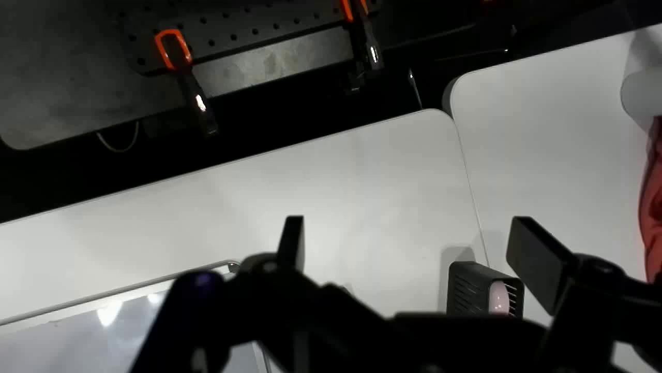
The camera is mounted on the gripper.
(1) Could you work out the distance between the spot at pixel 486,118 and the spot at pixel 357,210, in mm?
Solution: 282 mm
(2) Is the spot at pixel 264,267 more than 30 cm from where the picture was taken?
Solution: no
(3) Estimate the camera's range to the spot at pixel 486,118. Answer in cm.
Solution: 66.0 cm
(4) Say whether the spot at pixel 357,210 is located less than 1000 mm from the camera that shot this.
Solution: yes
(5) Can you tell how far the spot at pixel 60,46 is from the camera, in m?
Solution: 0.470 m
